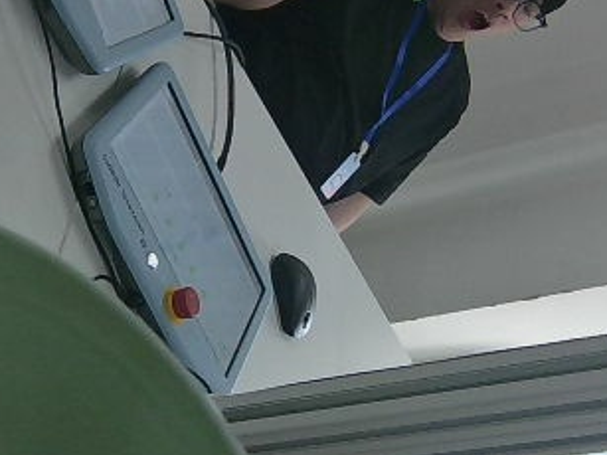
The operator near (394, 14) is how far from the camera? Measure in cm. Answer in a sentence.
The operator near (394, 14) sits about 156 centimeters away.

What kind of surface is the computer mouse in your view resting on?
A pale, smooth tabletop

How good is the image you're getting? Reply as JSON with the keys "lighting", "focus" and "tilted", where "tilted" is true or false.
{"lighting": "dim but adequate", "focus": "slightly soft", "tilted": true}

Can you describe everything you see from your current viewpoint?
The view is tilted, showing a pale table with a grey-blue control panel that has a red button with a yellow base, a dark computer mouse, some black cables and part of a second similar panel. Someone in a black T-shirt with a blue lanyard and badge is at the table's far side, with their face only partly in frame. A large green curved object fills the lower left corner, and a ridged grey metallic strip runs along the bottom right.

